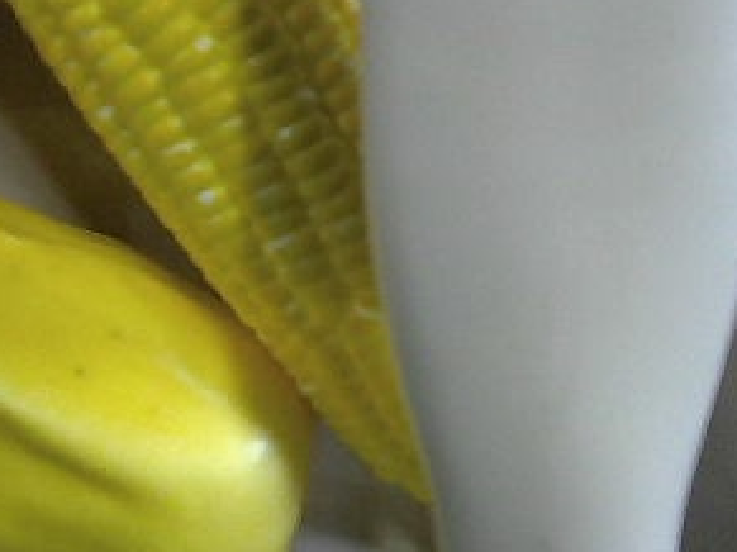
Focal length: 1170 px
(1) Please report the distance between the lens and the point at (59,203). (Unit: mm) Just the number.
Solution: 213
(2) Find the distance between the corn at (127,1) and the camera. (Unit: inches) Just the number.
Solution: 6.3
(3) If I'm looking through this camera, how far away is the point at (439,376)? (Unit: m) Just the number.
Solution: 0.126
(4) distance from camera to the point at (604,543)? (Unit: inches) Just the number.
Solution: 4.9
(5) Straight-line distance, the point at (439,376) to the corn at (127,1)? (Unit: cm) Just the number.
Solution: 7.1
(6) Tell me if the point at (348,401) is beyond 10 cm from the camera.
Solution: Yes
